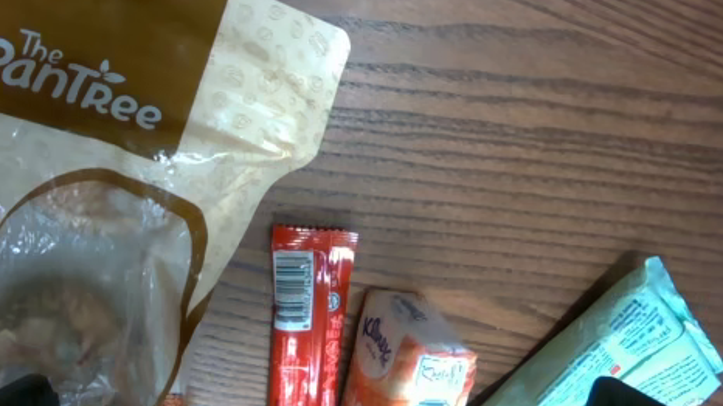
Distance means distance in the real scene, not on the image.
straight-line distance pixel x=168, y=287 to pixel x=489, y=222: 0.137 m.
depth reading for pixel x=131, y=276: 0.168 m.
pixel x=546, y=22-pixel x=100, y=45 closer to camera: Pixel x=100, y=45.
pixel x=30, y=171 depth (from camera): 0.143 m.
